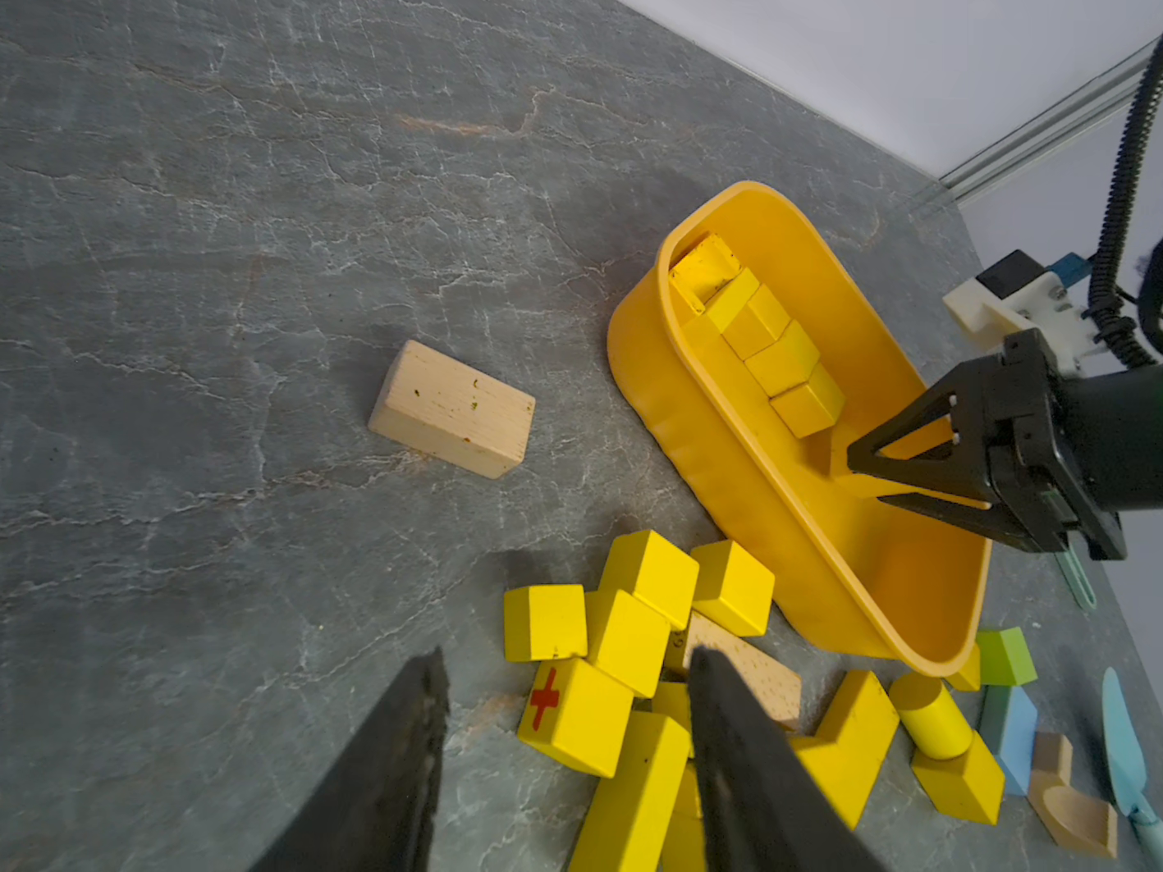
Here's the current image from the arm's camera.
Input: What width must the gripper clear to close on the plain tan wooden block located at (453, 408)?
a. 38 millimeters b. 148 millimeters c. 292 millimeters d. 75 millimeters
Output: a
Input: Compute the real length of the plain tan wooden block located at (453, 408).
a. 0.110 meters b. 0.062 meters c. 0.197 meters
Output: b
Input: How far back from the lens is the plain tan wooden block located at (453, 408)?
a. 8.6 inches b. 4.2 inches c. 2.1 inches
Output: a
